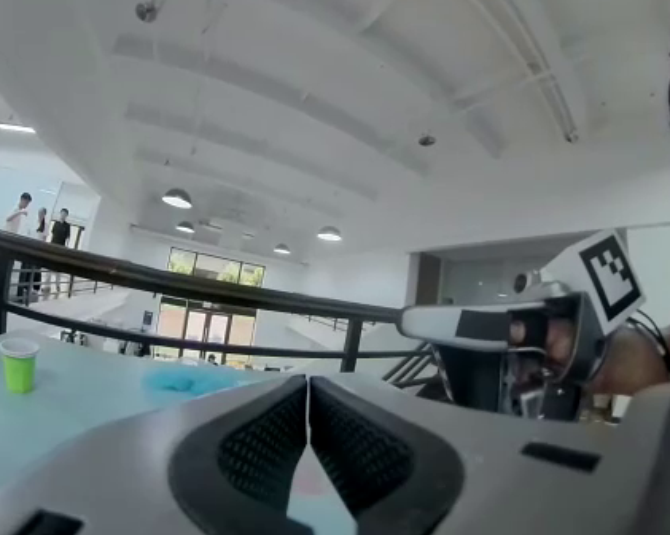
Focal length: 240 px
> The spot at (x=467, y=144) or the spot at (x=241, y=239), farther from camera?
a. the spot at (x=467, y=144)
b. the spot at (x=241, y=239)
b
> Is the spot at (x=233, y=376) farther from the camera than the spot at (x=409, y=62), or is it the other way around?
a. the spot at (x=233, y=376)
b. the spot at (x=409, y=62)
b
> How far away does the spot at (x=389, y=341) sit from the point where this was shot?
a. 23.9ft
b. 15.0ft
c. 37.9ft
b
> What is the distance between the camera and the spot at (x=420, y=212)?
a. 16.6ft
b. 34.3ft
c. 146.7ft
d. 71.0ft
a
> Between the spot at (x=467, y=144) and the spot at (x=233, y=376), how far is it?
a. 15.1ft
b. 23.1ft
a
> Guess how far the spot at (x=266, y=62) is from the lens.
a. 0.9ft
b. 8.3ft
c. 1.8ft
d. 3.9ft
b
